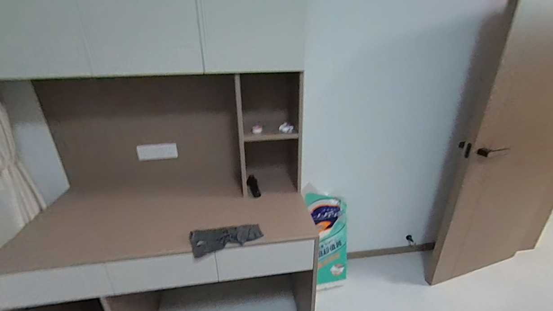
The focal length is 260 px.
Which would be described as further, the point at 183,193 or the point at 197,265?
the point at 183,193

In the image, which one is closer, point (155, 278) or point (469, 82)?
point (155, 278)

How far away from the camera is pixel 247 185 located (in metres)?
1.261

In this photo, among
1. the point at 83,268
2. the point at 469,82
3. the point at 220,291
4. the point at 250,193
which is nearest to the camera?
the point at 83,268

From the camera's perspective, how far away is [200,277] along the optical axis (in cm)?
113.8

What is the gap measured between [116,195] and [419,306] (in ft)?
6.015

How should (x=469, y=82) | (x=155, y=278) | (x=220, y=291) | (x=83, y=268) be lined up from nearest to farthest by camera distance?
1. (x=83, y=268)
2. (x=155, y=278)
3. (x=469, y=82)
4. (x=220, y=291)

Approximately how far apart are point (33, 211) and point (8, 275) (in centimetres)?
31.7

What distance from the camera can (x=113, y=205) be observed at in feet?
4.228

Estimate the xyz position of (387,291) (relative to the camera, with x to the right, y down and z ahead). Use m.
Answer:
(0.709, 0.867, 1.667)

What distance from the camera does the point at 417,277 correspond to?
1.671 m

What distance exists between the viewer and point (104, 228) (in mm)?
1250

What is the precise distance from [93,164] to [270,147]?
853 mm

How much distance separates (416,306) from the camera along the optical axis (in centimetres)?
158.8

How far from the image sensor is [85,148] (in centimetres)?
122.0

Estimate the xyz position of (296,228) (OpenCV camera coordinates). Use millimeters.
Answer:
(91, 337, 1210)

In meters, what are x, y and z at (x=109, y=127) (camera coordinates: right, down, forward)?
(-0.813, -0.135, 1.269)

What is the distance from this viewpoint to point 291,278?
1.576 metres

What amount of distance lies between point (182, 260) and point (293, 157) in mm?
702

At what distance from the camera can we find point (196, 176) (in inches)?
56.82

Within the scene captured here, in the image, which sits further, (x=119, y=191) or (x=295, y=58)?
(x=119, y=191)

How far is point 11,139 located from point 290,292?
157.0 centimetres

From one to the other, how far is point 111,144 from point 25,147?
342 mm
